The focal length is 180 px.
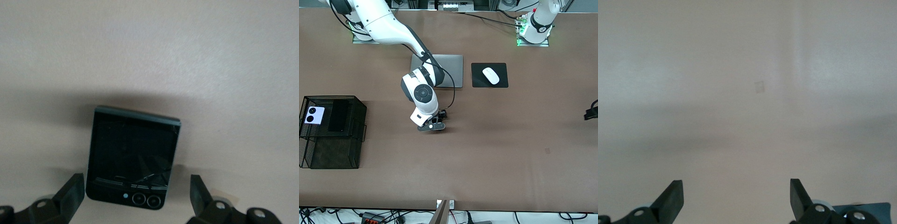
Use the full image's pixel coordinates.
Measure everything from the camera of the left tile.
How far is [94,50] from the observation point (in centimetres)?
15.6

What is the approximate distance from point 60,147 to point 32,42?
0.316ft

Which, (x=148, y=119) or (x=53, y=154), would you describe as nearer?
(x=148, y=119)

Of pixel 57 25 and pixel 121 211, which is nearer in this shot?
pixel 57 25

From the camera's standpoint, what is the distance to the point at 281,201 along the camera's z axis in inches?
6.83

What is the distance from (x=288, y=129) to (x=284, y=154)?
0.97 inches

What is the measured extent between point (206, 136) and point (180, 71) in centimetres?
6.4

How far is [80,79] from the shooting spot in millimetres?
159

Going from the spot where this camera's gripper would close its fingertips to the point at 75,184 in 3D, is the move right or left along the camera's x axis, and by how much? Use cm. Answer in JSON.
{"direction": "left", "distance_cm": 4.5}

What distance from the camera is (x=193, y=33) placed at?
0.503 feet

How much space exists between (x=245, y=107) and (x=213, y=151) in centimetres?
4.9

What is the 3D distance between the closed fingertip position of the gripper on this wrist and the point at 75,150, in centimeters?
6.4

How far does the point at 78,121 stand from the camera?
16.4 centimetres

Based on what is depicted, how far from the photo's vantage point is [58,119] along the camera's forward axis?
0.16 metres

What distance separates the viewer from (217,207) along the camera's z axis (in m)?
0.10

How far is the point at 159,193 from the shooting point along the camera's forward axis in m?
0.15

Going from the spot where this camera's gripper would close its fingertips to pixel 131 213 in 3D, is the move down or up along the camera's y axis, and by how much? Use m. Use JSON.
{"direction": "down", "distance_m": 0.040}

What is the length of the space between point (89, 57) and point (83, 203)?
0.457ft

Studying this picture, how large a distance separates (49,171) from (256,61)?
0.21m

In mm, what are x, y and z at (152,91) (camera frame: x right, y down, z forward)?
(2, -18, 160)

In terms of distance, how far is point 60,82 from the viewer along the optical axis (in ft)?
0.53

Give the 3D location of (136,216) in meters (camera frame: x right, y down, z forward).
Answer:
(-0.013, 0.103, 0.177)

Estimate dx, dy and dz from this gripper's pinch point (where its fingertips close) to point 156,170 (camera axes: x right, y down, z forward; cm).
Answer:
(1.6, -1.1, -1.2)

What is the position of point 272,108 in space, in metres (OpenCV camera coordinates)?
(0.109, -0.003, 0.161)

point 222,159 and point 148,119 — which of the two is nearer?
point 148,119
